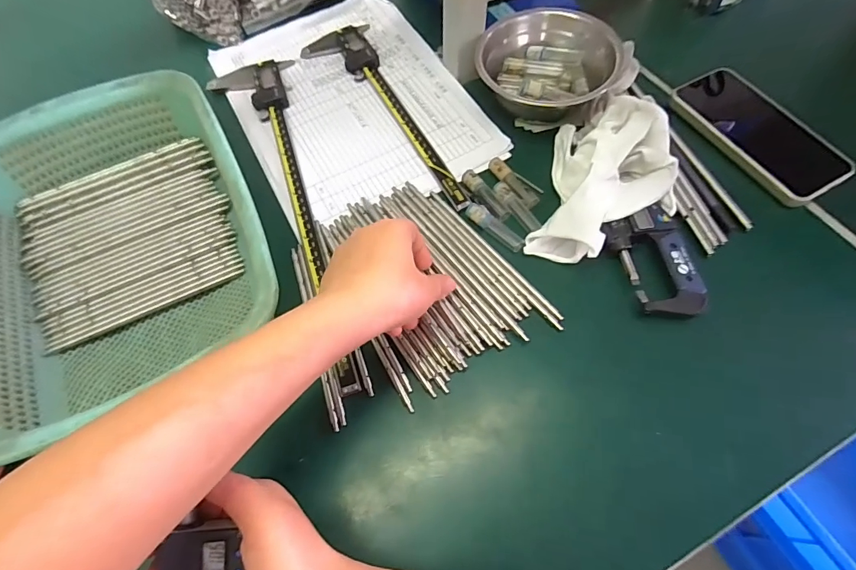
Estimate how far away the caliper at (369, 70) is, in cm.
43.1
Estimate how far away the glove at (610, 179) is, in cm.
36.4
